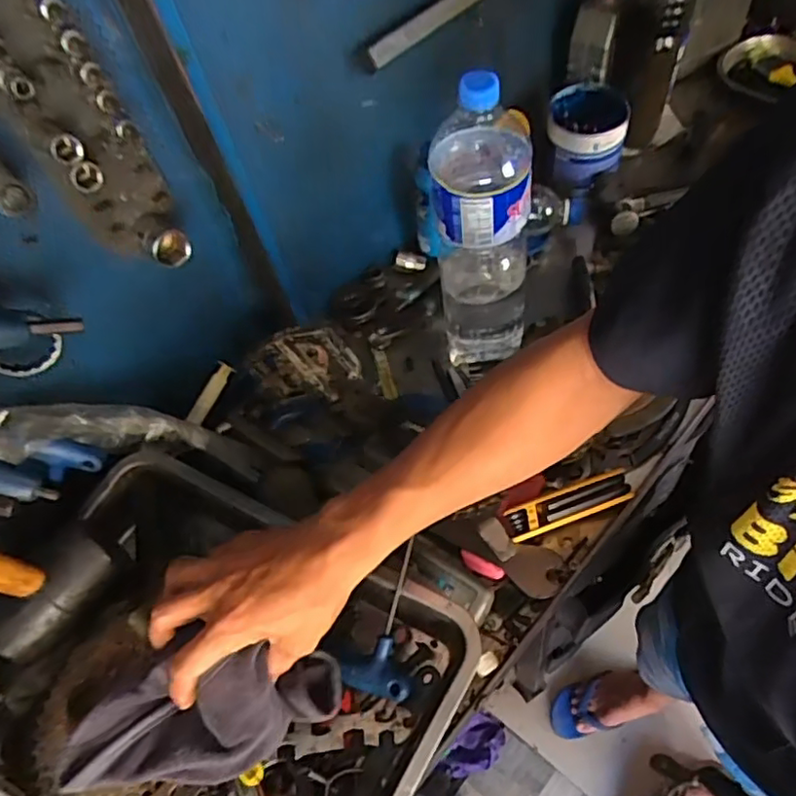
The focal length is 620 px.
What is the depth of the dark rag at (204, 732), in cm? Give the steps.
Edges: (78, 719), (340, 705)
Real size ≈ 18.5 cm
Apparent size = √((340 − 78)² + (719 − 705)²) = 262 px
Depth = focal length × real size ÷ apparent size = 620 × 18.5 ÷ 262 = 43.8 cm
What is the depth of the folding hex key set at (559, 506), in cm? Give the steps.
Edges: (505, 528), (629, 482)
Real size ≈ 13.0 cm
Apparent size = √((629 − 505)² + (528 − 482)²) = 132 px
Depth = focal length × real size ÷ apparent size = 620 × 13.0 ÷ 132 = 61.1 cm
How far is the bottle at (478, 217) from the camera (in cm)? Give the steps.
Edges: (478, 69), (478, 365)
Real size ≈ 29.2 cm
Apparent size = 365 − 69 = 296 px
Depth = focal length × real size ÷ apparent size = 620 × 29.2 ÷ 296 = 61.2 cm
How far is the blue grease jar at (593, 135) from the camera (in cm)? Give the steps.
Edges: (588, 82), (588, 187)
Real size ≈ 13.8 cm
Apparent size = 187 − 82 = 105 px
Depth = focal length × real size ÷ apparent size = 620 × 13.8 ÷ 105 = 81.5 cm
